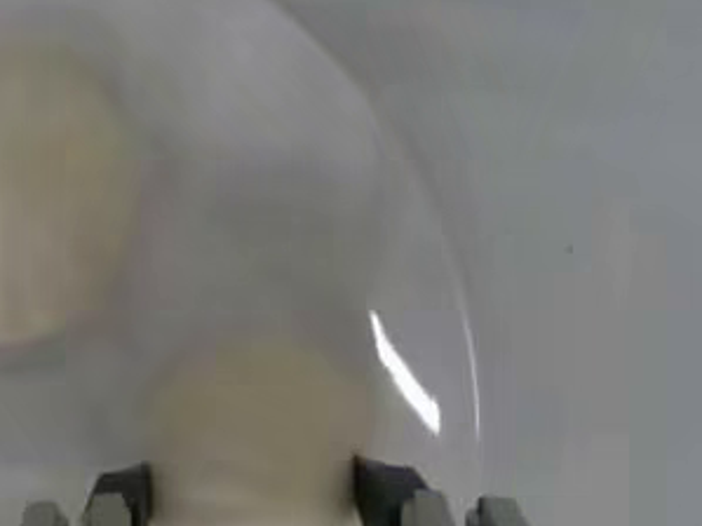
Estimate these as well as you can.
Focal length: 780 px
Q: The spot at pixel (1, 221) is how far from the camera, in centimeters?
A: 20.7 centimeters
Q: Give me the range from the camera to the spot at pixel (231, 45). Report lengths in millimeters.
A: 231 millimeters
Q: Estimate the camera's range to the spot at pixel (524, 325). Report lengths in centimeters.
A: 30.8 centimeters
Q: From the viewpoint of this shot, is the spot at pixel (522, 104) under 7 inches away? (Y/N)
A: N
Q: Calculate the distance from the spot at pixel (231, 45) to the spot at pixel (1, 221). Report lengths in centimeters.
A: 8.5 centimeters
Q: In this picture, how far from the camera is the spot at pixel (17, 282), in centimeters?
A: 20.9 centimeters
